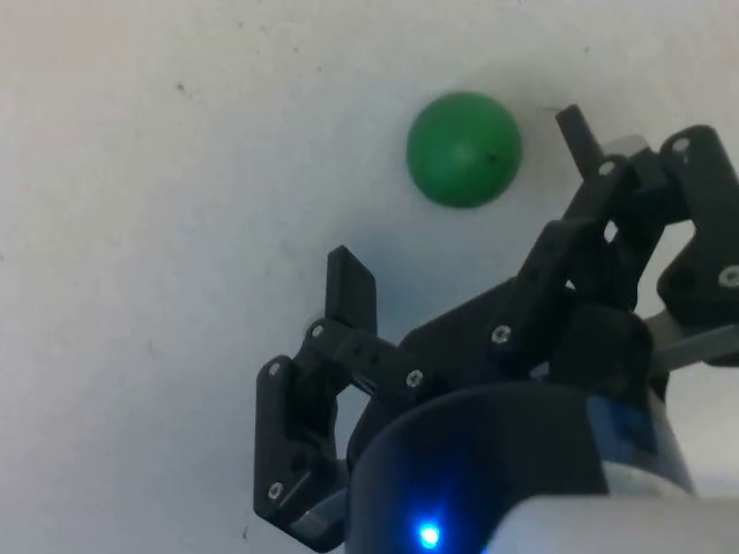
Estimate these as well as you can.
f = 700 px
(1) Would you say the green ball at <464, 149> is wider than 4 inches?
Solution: No.
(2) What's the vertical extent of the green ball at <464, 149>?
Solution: Approximately 1.6 inches.
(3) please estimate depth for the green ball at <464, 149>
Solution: Approximately 10.0 inches.
